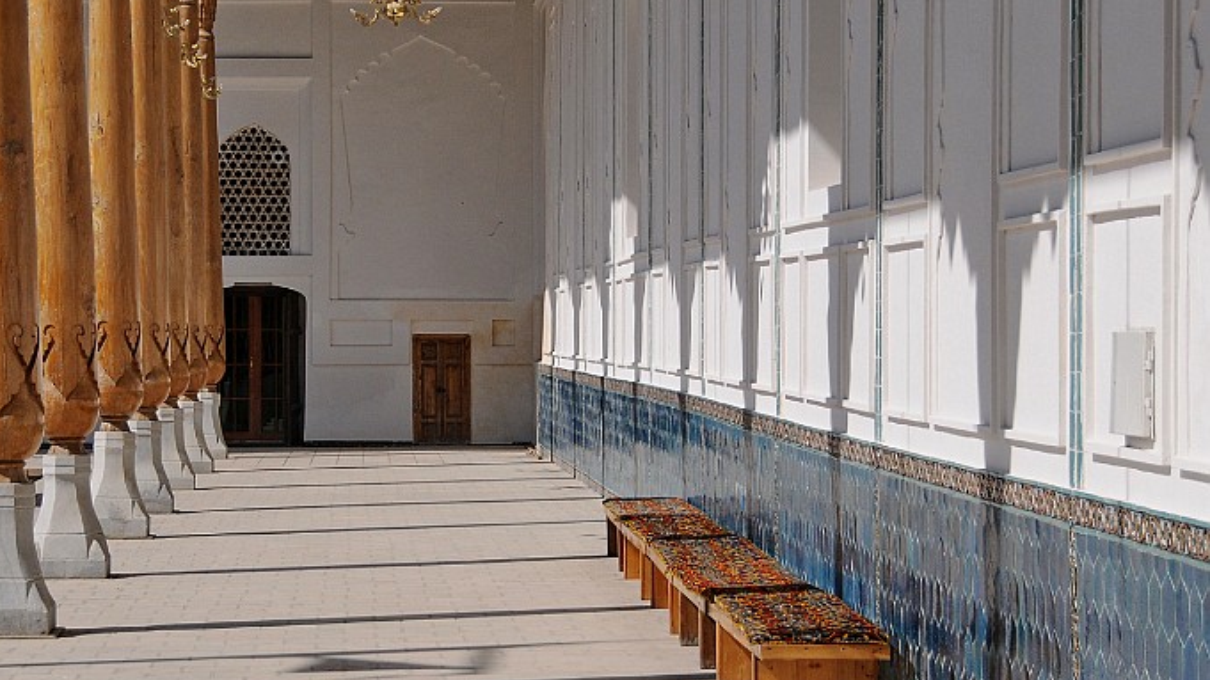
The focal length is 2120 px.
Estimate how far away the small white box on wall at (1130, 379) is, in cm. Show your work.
Edges: (1133, 329), (1132, 444)
Real size ≈ 28.6 cm
Size in pixels = sqrt((1133 - 1132)^2 + (444 - 329)^2) = 115 px
Distance = focal length * real size / size in pixels = 2120 * 28.6 / 115 = 527.2 cm
